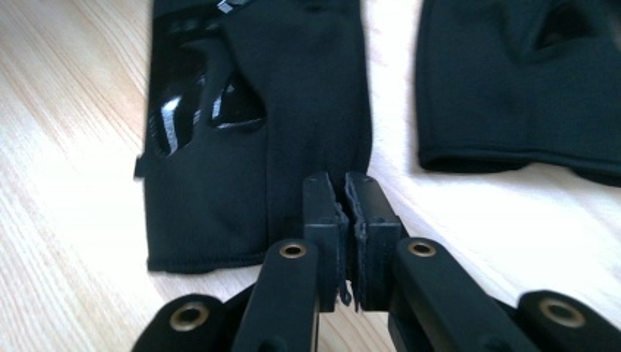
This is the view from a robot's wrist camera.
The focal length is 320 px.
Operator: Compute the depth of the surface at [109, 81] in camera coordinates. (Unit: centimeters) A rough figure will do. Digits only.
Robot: 16
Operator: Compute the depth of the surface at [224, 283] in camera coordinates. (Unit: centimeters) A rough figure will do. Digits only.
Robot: 12
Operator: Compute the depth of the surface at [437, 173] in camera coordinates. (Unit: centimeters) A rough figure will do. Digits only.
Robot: 14
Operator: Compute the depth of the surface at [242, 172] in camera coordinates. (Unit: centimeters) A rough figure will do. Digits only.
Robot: 10
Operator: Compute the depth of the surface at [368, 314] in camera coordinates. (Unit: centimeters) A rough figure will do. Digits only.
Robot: 12
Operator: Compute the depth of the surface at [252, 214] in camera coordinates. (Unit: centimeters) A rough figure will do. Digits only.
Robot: 9
